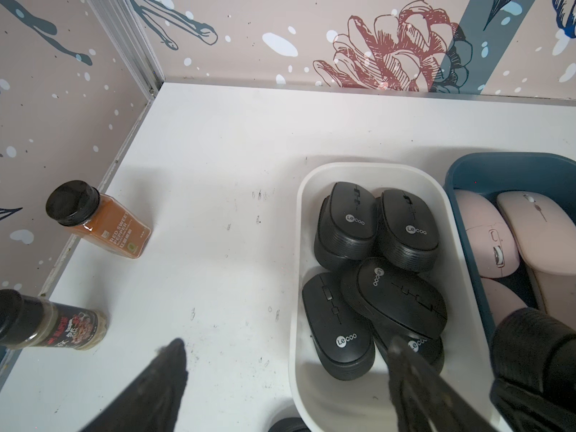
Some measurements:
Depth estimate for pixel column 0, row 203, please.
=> 29.2 cm
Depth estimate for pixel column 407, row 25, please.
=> 37.8 cm
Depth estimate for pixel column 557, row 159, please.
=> 27.7 cm
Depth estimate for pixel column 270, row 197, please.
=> 34.8 cm
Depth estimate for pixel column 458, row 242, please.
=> 24.0 cm
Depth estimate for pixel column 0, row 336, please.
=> 18.5 cm
